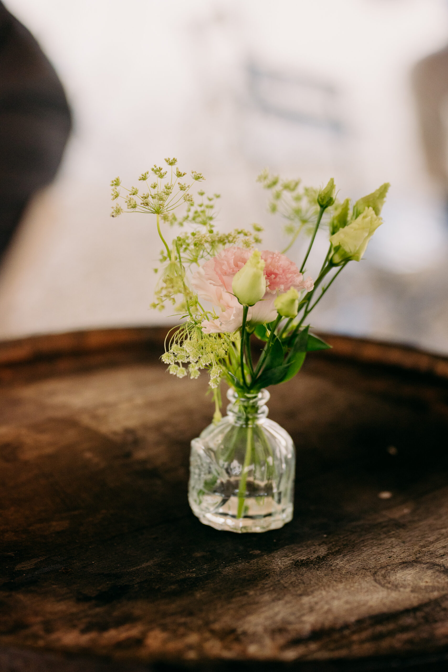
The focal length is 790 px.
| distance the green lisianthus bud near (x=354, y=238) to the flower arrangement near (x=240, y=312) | 94 mm. |
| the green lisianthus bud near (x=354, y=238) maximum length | 46 mm. |
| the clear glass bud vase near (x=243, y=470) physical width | 80 mm. |
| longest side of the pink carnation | 77 mm. |
